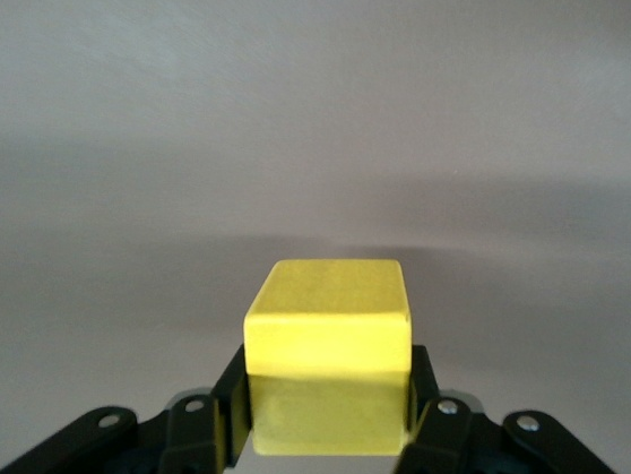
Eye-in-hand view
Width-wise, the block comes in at 5 centimeters.
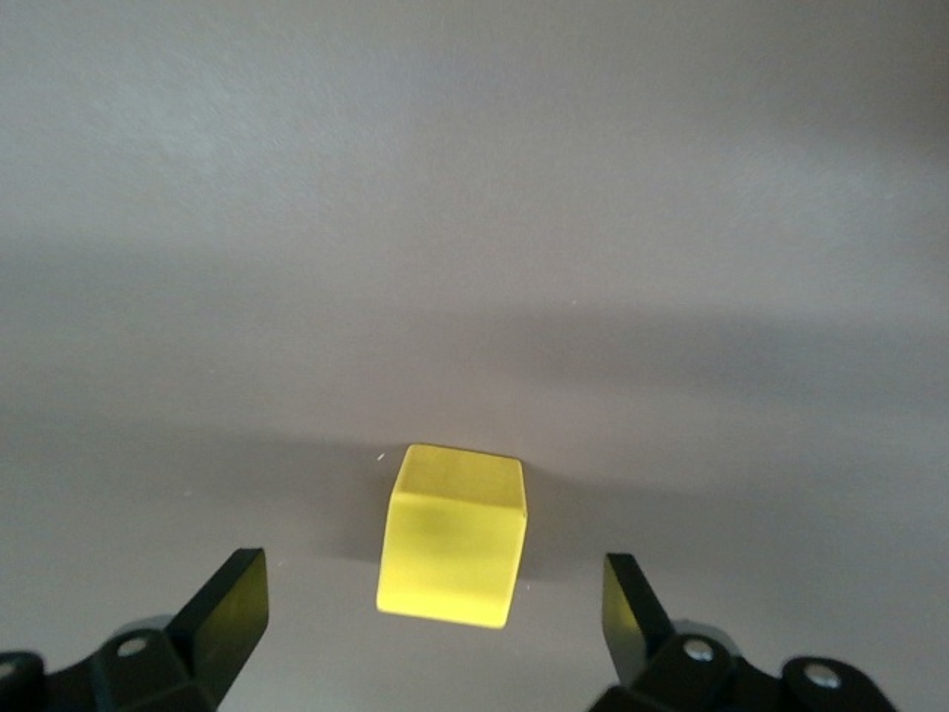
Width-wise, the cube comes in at 5 centimeters.
